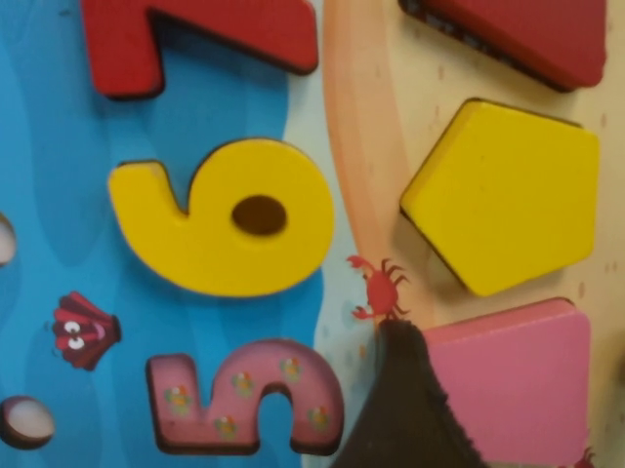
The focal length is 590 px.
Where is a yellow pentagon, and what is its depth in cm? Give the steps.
Location: (508, 195)
Opposite edges: (434, 147), (591, 252)
Size in pixels = sqrt((591 - 434)^2 + (252 - 147)^2) = 189 px
Physical size: about 3.5 cm
Distance = focal length * physical size / size in pixels = 590 * 3.5 / 189 = 10.9 cm
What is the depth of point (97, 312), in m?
0.117
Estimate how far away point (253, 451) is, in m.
0.126
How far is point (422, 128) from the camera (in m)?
0.110
